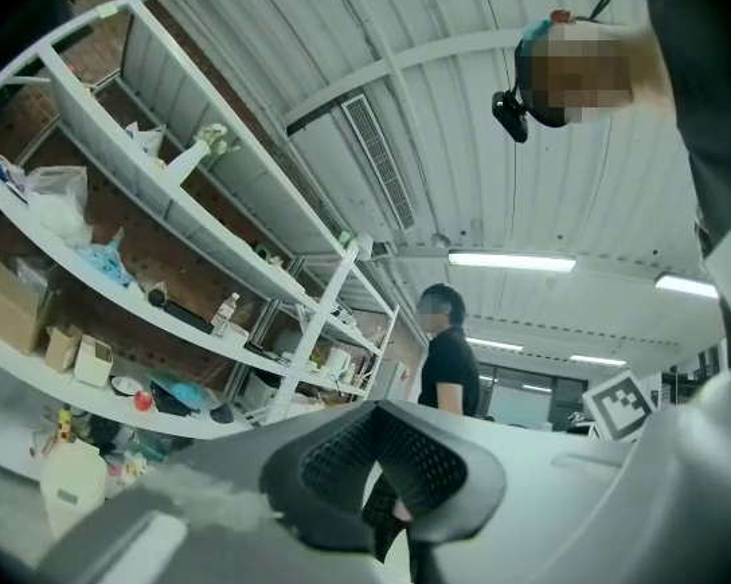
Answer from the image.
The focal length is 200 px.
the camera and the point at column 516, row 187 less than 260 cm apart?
Yes
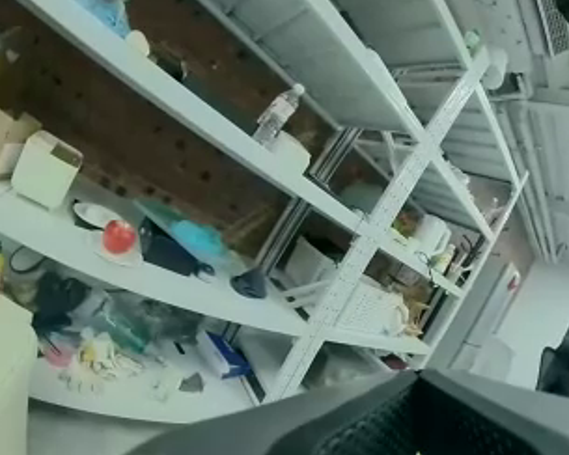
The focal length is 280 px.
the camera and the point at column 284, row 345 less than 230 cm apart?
Yes
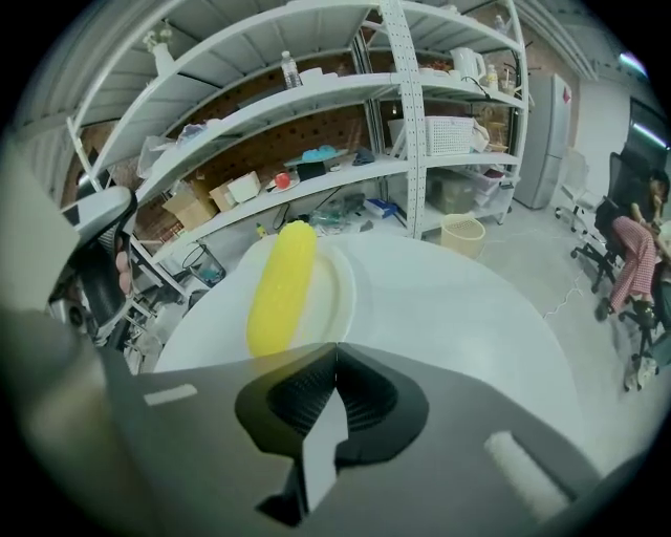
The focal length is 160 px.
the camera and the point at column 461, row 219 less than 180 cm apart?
Yes
